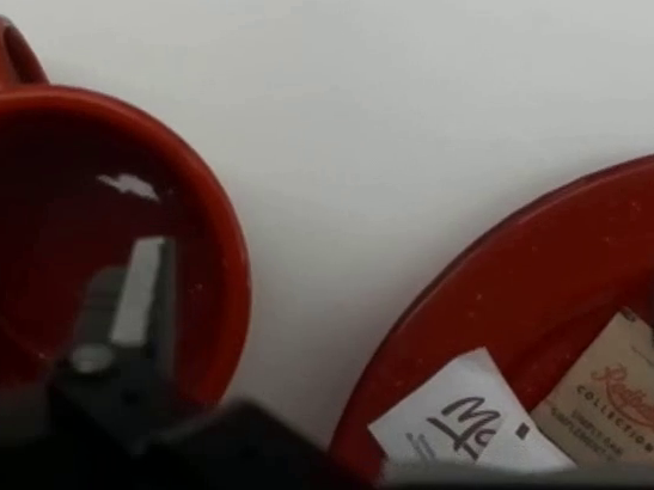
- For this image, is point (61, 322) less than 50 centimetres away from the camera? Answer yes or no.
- Yes.
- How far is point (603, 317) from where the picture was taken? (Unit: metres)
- The depth is 0.280 metres.
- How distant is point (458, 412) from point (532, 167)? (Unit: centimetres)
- Around 7.9 centimetres, point to point.
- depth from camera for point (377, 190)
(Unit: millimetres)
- Point (377, 190) sits about 275 millimetres away.
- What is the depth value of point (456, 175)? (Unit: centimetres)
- It's roughly 27.7 centimetres from the lens.
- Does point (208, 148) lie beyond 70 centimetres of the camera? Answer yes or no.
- No.
